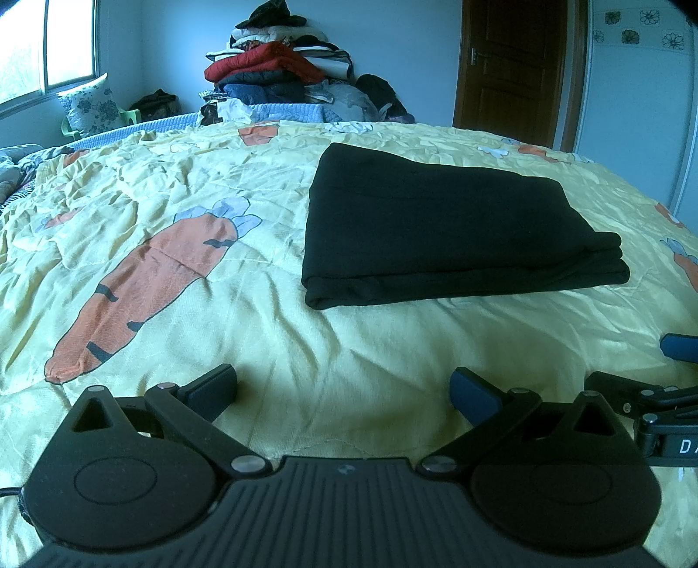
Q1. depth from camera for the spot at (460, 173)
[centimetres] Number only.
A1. 30.1

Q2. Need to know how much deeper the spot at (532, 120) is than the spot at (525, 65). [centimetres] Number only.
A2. 25.5

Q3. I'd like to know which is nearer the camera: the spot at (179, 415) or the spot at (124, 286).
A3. spot at (179, 415)

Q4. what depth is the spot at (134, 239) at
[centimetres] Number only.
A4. 24.2

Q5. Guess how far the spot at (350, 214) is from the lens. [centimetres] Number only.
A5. 22.8

